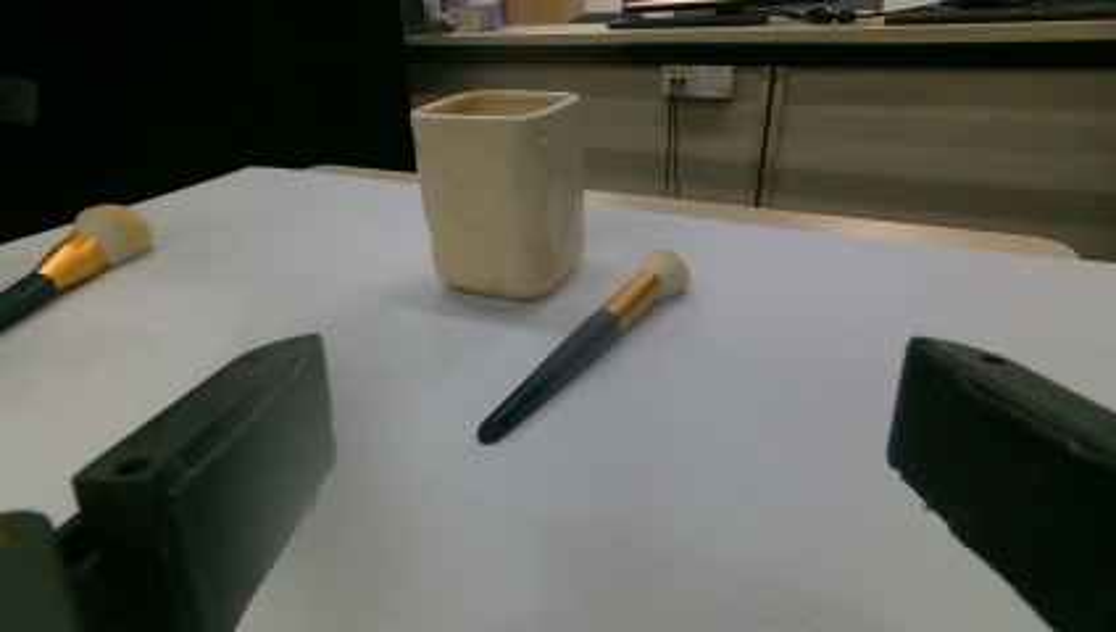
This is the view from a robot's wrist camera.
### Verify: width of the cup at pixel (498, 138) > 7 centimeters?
yes

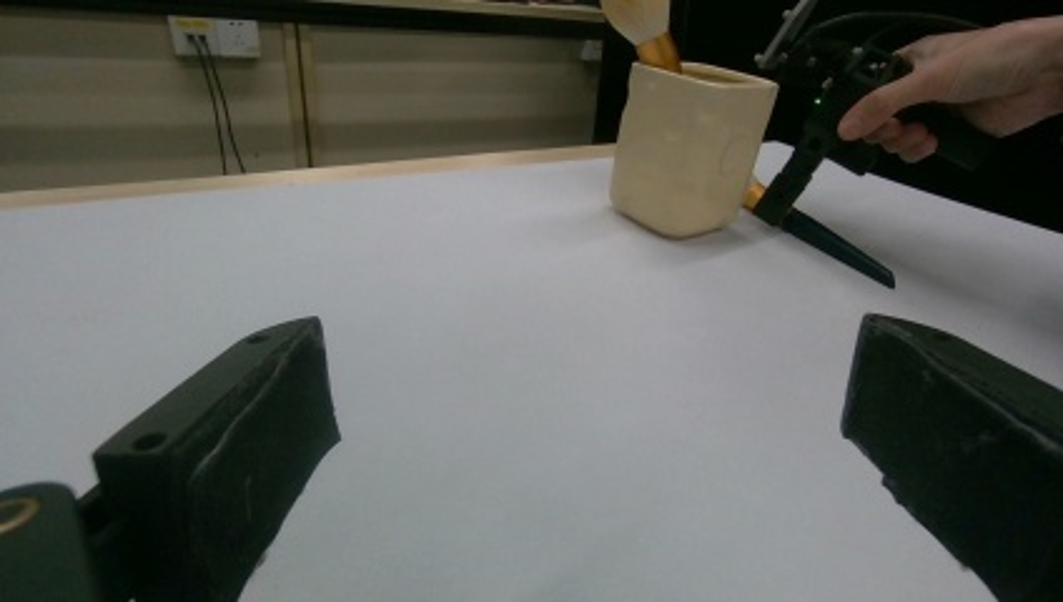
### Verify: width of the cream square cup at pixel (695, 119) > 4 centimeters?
yes

